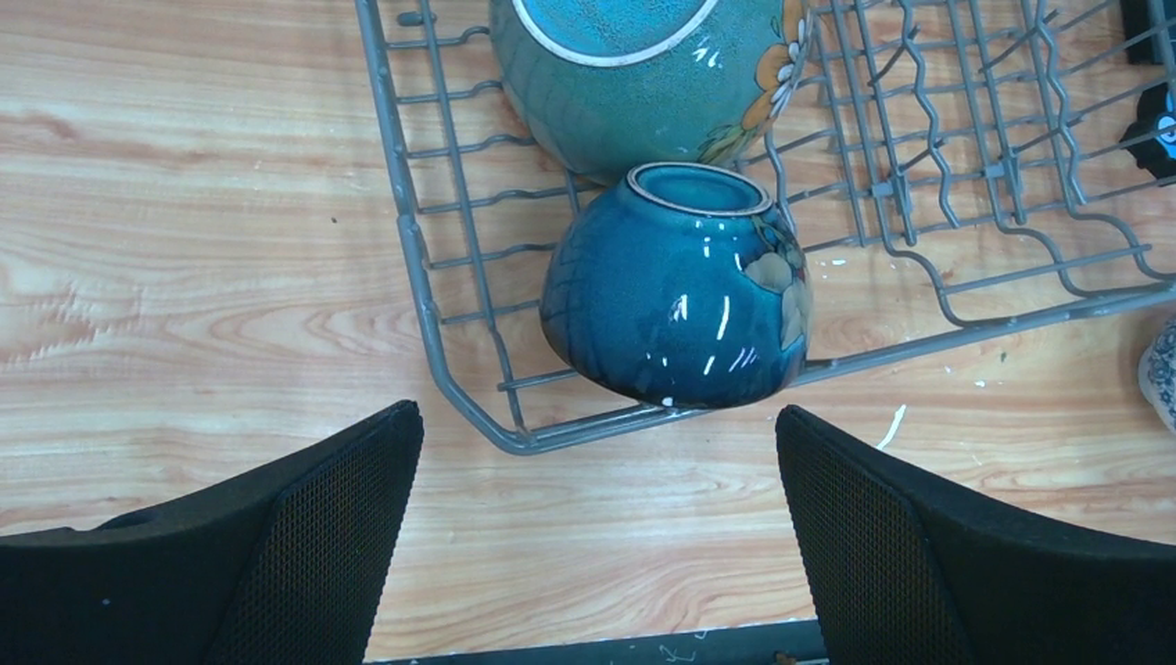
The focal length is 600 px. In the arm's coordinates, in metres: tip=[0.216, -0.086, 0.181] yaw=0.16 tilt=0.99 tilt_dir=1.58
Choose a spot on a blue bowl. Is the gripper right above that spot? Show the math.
Blue bowl: pixel (676, 291)
Going straight down, the gripper lands at: (526, 403)
Gap right in the image ≈ 0.040 m
Gap up in the image ≈ 0.042 m
Image right, in the arm's axes = (cos(yaw), sin(yaw)) = (cos(0.16), sin(0.16)) = (0.987, 0.159)
Image up, in the arm's axes = (-sin(yaw), cos(yaw)) = (-0.159, 0.987)
Move = gap right × image right + gap up × image up = 0.040 × (0.987, 0.159) + 0.042 × (-0.159, 0.987) = (0.033, 0.048) m
Target = tip + move = (0.216, -0.086) + (0.033, 0.048) = (0.249, -0.038) m
Distance to move = √(0.033² + 0.048²) = 0.058 m
Lined up (within 0.02 m)? 0.058 ≥ 0.02, so no
